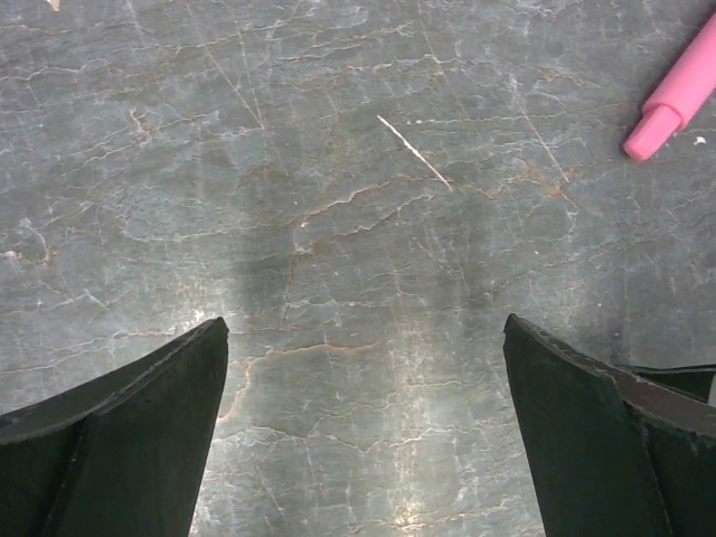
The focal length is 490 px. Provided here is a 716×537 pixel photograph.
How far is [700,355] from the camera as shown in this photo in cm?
36.0

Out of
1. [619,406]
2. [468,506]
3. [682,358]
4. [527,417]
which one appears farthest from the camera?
[682,358]

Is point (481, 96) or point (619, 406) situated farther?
point (481, 96)

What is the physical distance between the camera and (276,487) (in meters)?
0.302

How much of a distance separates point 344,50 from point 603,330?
10.47 inches

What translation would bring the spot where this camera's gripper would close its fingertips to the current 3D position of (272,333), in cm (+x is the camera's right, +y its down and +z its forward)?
(-5.6, 2.2, 15.4)

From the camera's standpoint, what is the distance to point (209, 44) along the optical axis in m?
0.300

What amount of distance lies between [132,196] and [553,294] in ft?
0.927

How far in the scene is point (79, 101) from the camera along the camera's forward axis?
286 millimetres

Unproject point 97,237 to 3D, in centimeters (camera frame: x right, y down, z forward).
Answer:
(-15.2, -1.8, 28.7)

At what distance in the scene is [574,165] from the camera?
34.3 centimetres

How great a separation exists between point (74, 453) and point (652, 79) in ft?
1.391

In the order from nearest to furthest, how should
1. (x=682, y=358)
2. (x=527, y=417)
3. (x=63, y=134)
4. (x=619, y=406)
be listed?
(x=619, y=406) < (x=527, y=417) < (x=63, y=134) < (x=682, y=358)

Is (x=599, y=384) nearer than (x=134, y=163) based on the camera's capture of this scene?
Yes

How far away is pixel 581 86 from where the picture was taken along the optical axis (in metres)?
0.345

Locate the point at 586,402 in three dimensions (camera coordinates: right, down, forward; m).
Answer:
(0.044, 0.026, 0.091)

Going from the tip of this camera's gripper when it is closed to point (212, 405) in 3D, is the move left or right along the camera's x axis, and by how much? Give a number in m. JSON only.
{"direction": "left", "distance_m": 0.043}

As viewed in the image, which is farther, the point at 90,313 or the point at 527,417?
the point at 90,313

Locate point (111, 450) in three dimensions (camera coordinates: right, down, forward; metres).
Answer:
(-0.042, 0.031, 0.082)

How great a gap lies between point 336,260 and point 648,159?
248 millimetres

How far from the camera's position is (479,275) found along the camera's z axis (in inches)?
12.92

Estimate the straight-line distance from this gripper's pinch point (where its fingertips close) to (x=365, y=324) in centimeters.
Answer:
16.5

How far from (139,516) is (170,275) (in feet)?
0.714

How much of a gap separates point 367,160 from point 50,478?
10.72 inches

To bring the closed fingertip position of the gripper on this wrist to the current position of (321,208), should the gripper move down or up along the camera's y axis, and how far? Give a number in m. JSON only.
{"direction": "up", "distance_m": 0.057}

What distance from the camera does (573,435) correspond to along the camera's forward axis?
0.098 meters

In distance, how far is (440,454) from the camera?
32.1cm
